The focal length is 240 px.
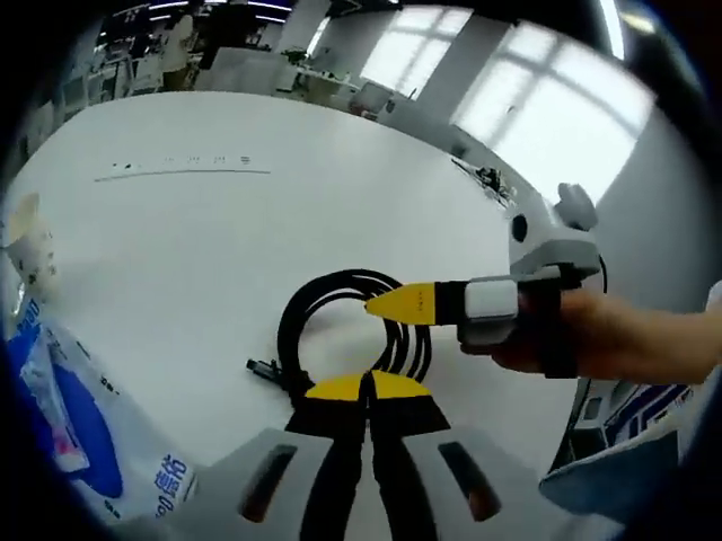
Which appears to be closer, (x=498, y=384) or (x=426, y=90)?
(x=498, y=384)

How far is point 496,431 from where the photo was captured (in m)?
0.185

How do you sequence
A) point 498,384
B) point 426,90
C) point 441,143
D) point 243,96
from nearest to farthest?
1. point 498,384
2. point 243,96
3. point 441,143
4. point 426,90

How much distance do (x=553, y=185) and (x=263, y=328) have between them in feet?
7.370

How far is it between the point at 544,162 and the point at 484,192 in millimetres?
1281

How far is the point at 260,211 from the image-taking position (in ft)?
0.810

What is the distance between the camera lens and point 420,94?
2316 mm

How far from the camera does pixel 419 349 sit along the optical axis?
187 mm

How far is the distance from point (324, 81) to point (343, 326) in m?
3.261

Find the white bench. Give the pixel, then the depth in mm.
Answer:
(226,225), 211 mm

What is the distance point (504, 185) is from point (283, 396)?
147.0 cm

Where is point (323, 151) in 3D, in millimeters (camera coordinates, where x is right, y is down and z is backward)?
(-91, -236, -433)

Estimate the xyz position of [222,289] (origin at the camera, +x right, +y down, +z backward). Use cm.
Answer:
(-11.9, 1.7, -16.9)

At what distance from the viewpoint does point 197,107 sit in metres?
0.380

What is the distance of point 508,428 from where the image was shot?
192 mm

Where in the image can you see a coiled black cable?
[339,327]

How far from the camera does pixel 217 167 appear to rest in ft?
0.865

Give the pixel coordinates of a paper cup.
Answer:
(32, 246)

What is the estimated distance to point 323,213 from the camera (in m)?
0.296

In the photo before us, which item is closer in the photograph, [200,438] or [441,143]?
[200,438]
